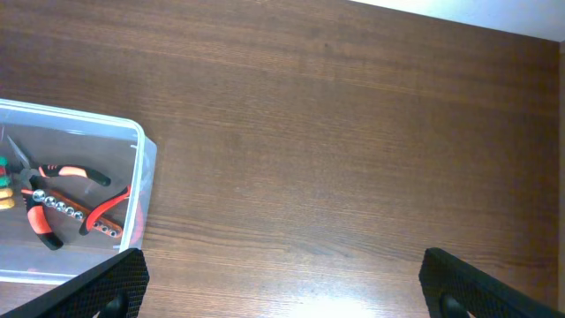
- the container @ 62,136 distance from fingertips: 44 cm.
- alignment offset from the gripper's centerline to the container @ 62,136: Left by 31 cm; down by 7 cm.
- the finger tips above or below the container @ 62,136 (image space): Below.
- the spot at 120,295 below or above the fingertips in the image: Below.
